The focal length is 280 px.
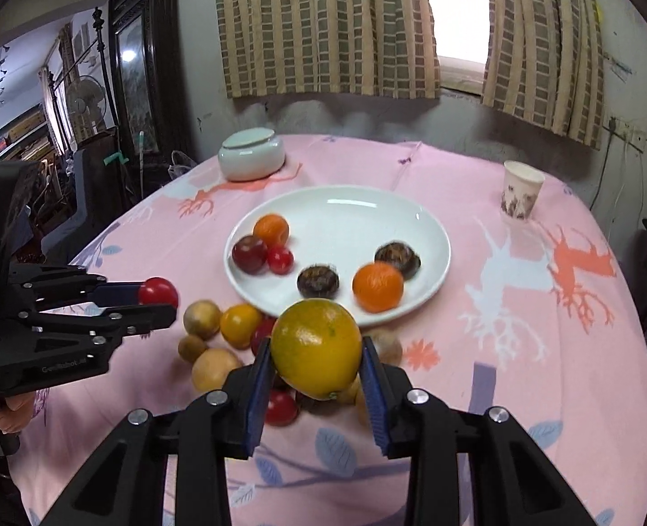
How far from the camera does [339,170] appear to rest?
1.650ft

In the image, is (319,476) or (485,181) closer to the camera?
(319,476)

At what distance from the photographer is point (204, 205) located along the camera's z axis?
0.453m

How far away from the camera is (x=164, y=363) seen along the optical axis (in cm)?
23.0

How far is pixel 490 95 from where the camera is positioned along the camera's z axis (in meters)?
0.642

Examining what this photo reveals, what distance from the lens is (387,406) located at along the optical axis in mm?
72

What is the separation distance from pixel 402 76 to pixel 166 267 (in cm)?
88.9

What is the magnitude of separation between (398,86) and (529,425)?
967mm

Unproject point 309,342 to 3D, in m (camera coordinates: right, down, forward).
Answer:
(-0.005, 0.029, 0.100)

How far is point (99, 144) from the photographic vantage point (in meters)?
1.272

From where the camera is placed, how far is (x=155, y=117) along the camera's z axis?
1128mm

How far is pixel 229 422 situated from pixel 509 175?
44.2cm

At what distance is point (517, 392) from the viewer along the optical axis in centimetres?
17.9

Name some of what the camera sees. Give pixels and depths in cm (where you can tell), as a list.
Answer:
- pink cloth (525, 386): 18.0 cm
- fan (86, 99)
- white plate (430, 233): 32.0 cm
- yellow-green fruit (316, 347): 9.8 cm

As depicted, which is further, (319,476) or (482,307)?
(482,307)

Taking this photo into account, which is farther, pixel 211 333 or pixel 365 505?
pixel 211 333

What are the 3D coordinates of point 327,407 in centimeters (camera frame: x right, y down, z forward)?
(0.4, 11.3, 19.7)

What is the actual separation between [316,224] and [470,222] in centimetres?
22.5
